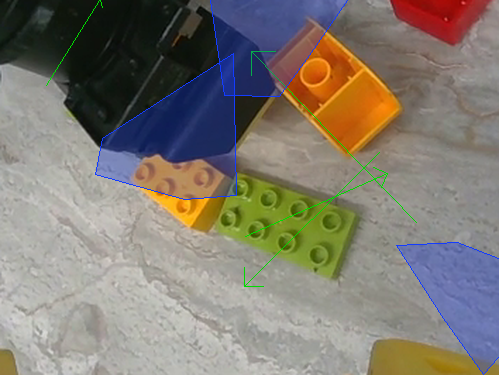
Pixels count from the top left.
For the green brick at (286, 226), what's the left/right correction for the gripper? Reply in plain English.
The sideways correction needed to align the end effector with the green brick at (286, 226) is 0.05 meters right.

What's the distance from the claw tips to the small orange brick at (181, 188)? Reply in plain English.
The small orange brick at (181, 188) lies roughly 0.19 meters from the fingertips.

